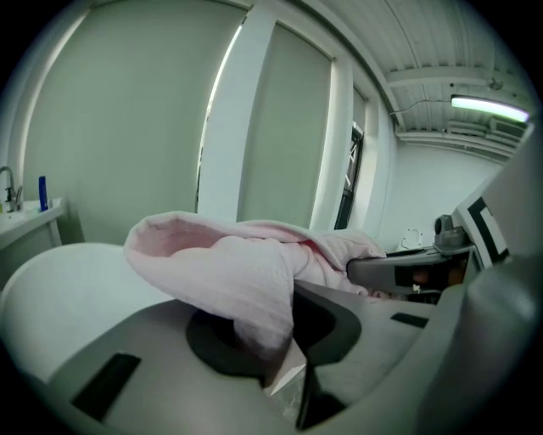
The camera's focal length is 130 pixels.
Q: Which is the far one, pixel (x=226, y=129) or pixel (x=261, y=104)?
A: pixel (x=261, y=104)
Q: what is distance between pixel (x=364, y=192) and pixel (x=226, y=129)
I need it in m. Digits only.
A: 1.783
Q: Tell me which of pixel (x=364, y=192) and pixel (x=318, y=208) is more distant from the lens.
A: pixel (x=364, y=192)
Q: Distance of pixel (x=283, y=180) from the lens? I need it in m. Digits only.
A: 0.959
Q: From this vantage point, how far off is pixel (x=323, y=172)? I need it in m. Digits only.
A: 1.102
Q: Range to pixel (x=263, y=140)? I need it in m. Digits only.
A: 0.792
